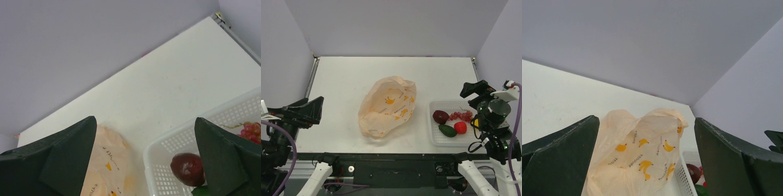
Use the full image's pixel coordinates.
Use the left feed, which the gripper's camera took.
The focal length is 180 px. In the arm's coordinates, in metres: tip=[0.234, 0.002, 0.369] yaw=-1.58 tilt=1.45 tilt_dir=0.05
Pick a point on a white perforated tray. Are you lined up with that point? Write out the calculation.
White perforated tray: at (238, 112)
Going straight down, the gripper lands at: (216, 177)
Gap right in the image ≈ 0.084 m
Gap up in the image ≈ 0.123 m
Image right, in the arm's axes = (cos(yaw), sin(yaw)) = (cos(-1.58), sin(-1.58)) = (-0.009, -1.000)
Image up, in the arm's axes = (-sin(yaw), cos(yaw)) = (1.000, -0.009)
Move = gap right × image right + gap up × image up = 0.084 × (-0.009, -1.000) + 0.123 × (1.000, -0.009) = (0.122, -0.085) m
Target = tip + move = (0.234, 0.002) + (0.122, -0.085) = (0.356, -0.083) m
Length of the move = √(0.122² + (-0.085)²) = 0.149 m
Lined up (within 0.02 m)? 0.149 ≥ 0.02, so no
